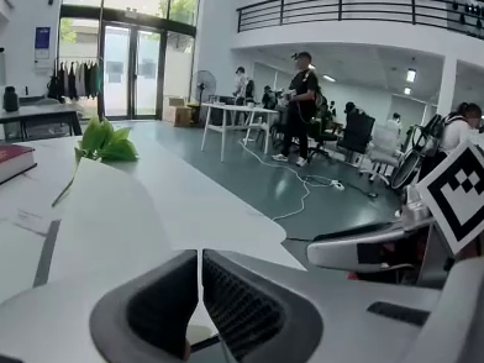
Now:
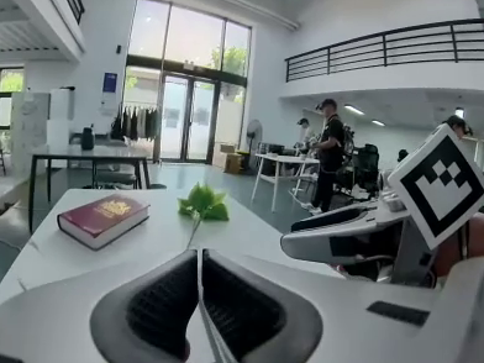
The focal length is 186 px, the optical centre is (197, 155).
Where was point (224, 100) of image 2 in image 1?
[172, 51]
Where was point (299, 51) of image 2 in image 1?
[252, 1]
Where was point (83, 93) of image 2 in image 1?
[13, 53]
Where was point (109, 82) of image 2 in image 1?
[41, 37]
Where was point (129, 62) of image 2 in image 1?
[63, 13]
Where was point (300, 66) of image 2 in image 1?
[252, 16]
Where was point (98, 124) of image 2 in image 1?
[32, 85]
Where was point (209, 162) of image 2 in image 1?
[158, 117]
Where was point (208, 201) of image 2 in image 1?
[104, 138]
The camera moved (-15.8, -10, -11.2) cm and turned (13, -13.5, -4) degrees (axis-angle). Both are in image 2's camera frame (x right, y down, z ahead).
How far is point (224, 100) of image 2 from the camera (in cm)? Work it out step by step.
In image 1: (172, 51)
Lens distortion: too large to triangulate
Depth ≈ 536.2 cm
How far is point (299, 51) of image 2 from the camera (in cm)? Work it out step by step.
In image 1: (252, 1)
Lens distortion: too large to triangulate
Depth ≈ 497.3 cm
